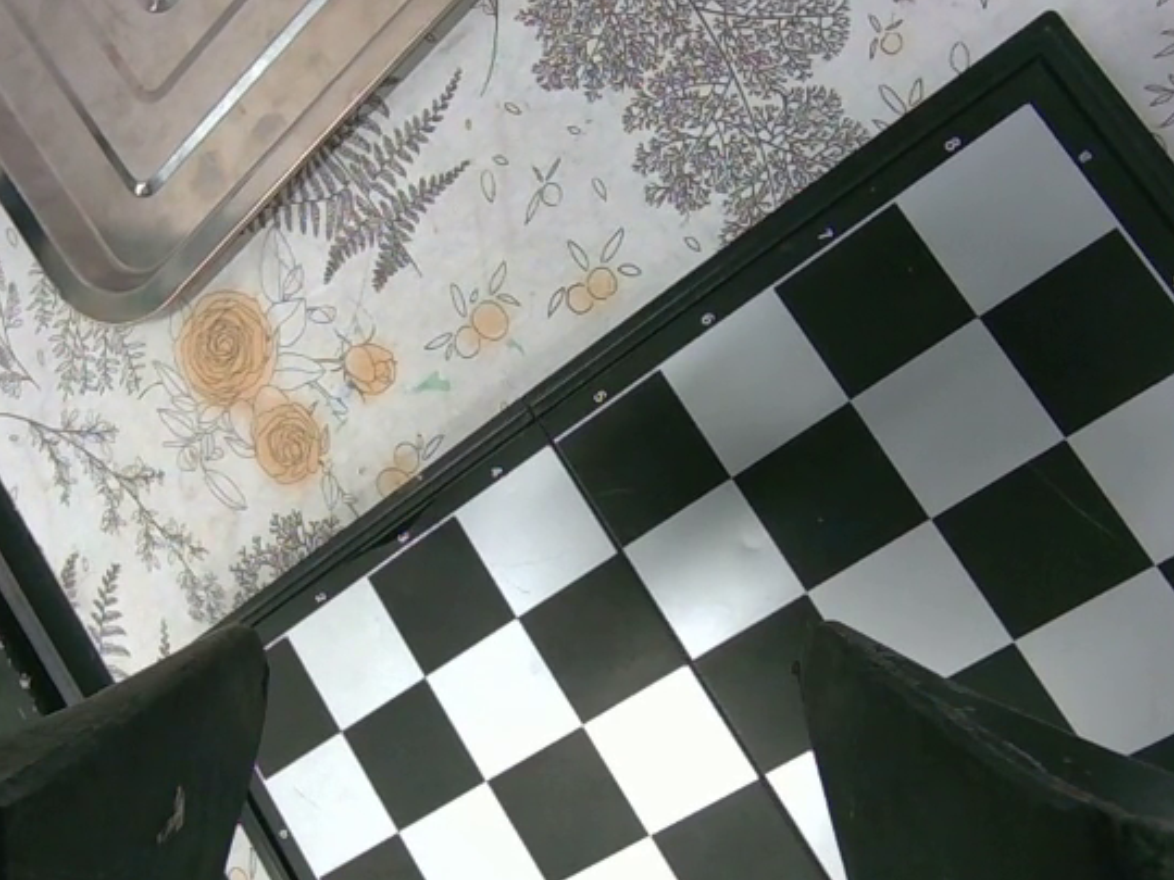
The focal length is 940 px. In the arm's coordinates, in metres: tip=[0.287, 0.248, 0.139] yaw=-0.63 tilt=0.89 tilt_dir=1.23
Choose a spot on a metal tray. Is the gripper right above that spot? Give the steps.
Metal tray: pixel (140, 105)
Where the gripper would land: (676, 579)
Error right in the image ≈ -0.192 m
Error up in the image ≈ 0.160 m
Image right, in the arm's axes = (cos(yaw), sin(yaw)) = (cos(-0.63), sin(-0.63)) = (0.808, -0.589)
Image up, in the arm's axes = (-sin(yaw), cos(yaw)) = (0.589, 0.808)
Move = error right × image right + error up × image up = -0.192 × (0.808, -0.589) + 0.160 × (0.589, 0.808) = (-0.061, 0.242) m
New position = tip + move = (0.287, 0.248) + (-0.061, 0.242) = (0.226, 0.490) m
Length of the move = √((-0.061)² + 0.242²) = 0.250 m
Lined up (within 0.02 m)? 0.250 ≥ 0.02, so no
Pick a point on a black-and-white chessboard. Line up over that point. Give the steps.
Black-and-white chessboard: pixel (953, 431)
Where the gripper would land: (676, 579)
Error right in the image ≈ 0.070 m
Error up in the image ≈ 0.038 m
Image right, in the arm's axes = (cos(yaw), sin(yaw)) = (cos(-0.63), sin(-0.63)) = (0.808, -0.589)
Image up, in the arm's axes = (-sin(yaw), cos(yaw)) = (0.589, 0.808)
Move = error right × image right + error up × image up = 0.070 × (0.808, -0.589) + 0.038 × (0.589, 0.808) = (0.079, -0.011) m
New position = tip + move = (0.287, 0.248) + (0.079, -0.011) = (0.366, 0.237) m
Length of the move = √(0.079² + (-0.011)²) = 0.080 m
Lined up to begin with (within 0.02 m)? 0.080 ≥ 0.02, so no
